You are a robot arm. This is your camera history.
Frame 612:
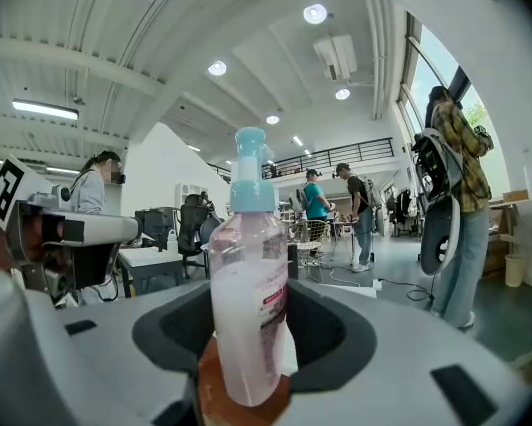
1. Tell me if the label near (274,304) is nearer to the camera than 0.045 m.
No
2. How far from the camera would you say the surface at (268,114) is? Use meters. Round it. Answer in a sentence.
I'd estimate 6.2 m.
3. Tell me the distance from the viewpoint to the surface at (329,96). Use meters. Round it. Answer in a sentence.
The surface at (329,96) sits about 4.9 m away.
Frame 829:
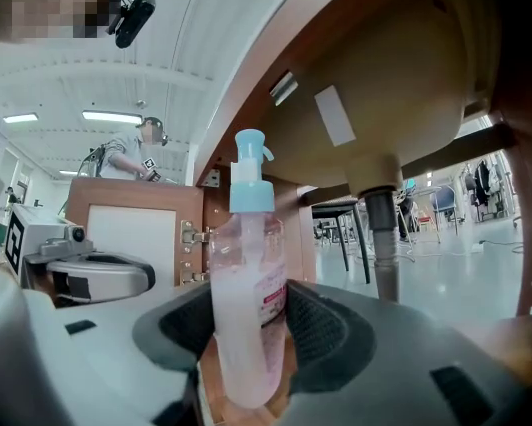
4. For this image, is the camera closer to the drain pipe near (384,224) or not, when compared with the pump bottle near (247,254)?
No
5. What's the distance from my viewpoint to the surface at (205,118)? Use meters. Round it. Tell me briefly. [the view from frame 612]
Close to 6.0 m.
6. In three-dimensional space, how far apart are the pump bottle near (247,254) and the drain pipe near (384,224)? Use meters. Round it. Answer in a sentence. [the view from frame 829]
I get 0.2 m.
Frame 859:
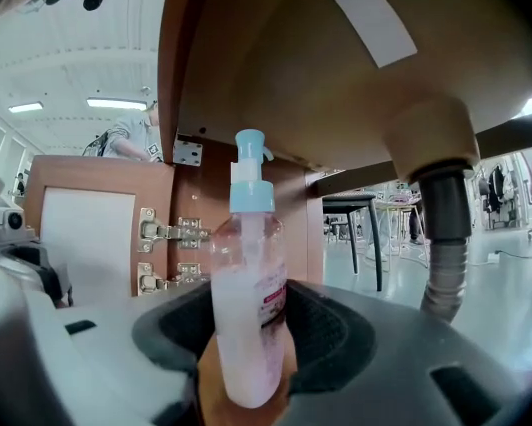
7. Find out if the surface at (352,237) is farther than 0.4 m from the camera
Yes
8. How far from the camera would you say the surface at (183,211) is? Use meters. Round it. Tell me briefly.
Maybe 0.2 m.
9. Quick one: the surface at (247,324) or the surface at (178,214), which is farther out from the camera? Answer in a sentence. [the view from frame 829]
It would be the surface at (178,214).
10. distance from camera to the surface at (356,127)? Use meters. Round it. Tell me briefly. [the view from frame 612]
5.0 m, roughly.
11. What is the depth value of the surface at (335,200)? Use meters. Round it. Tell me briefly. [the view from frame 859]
0.6 m, roughly.
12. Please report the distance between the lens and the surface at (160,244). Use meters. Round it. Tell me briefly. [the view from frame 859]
Estimated at 0.2 m.
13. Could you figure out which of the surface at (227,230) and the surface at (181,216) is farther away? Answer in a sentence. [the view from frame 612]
I think the surface at (181,216).
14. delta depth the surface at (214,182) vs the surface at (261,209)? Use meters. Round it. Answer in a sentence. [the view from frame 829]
The surface at (214,182) is 0.3 m farther back.
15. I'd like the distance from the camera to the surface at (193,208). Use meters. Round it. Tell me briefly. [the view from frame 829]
Estimated at 0.3 m.
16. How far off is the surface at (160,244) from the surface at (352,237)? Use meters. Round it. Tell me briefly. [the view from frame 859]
1.0 m
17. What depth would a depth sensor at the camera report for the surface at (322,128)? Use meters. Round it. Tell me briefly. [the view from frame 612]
Around 5.7 m.
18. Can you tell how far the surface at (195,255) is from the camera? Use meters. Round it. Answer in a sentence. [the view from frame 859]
The depth is 0.2 m.
